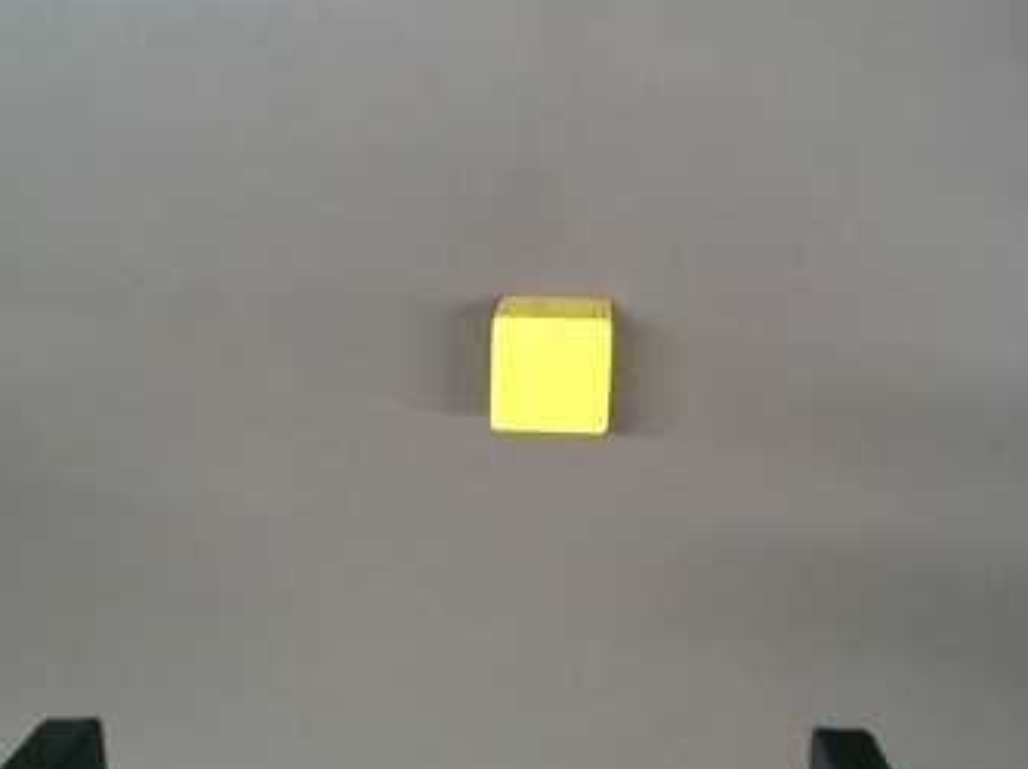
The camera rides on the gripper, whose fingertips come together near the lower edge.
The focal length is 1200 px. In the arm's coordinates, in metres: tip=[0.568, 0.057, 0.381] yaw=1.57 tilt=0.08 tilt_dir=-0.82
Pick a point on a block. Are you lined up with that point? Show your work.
Block: at (554, 365)
Spot straight below the gripper: (560, 331)
Offset right in the image ≈ -0.003 m
Offset up in the image ≈ -0.014 m
Image right, in the arm's axes = (cos(yaw), sin(yaw)) = (cos(1.57), sin(1.57)) = (0.001, 1.000)
Image up, in the arm's axes = (-sin(yaw), cos(yaw)) = (-1.000, 0.001)
Move = offset right * image right + offset up * image up = -0.003 * (0.001, 1.000) + (-0.014) * (-1.000, 0.001) = (0.014, -0.003) m
New position = tip + move = (0.568, 0.057) + (0.014, -0.003) = (0.582, 0.054) m
Length of the move = sqrt(0.014^2 + (-0.003)^2) = 0.014 m
Lined up (within 0.02 m)? 0.014 < 0.02, so yes
